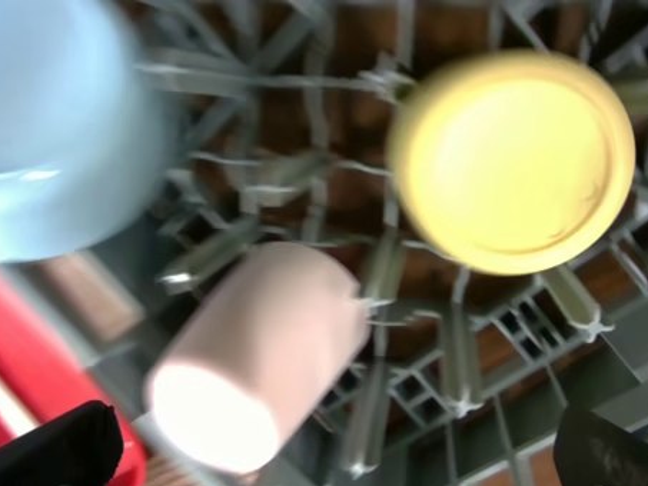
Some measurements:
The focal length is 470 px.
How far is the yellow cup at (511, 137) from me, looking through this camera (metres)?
0.114

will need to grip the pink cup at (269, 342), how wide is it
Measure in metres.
0.064

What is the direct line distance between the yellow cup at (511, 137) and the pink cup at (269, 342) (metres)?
0.111

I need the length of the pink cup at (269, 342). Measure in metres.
0.103

